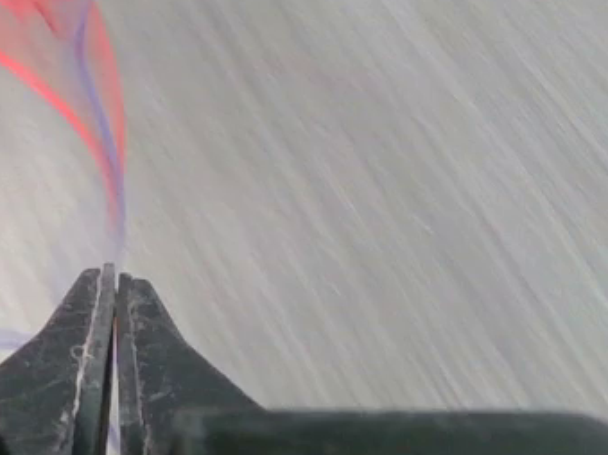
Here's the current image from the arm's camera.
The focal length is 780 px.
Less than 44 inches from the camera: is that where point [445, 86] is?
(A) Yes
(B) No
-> (A) Yes
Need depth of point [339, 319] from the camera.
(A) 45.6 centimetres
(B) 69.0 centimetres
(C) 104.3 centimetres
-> (A) 45.6 centimetres
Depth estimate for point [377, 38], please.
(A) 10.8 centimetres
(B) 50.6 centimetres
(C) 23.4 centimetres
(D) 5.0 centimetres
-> (B) 50.6 centimetres
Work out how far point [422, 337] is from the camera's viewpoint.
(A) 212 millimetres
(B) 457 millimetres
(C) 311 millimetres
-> (B) 457 millimetres
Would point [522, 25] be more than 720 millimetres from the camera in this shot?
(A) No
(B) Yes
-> (A) No
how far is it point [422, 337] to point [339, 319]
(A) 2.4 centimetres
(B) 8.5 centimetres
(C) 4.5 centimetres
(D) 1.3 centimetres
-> (C) 4.5 centimetres
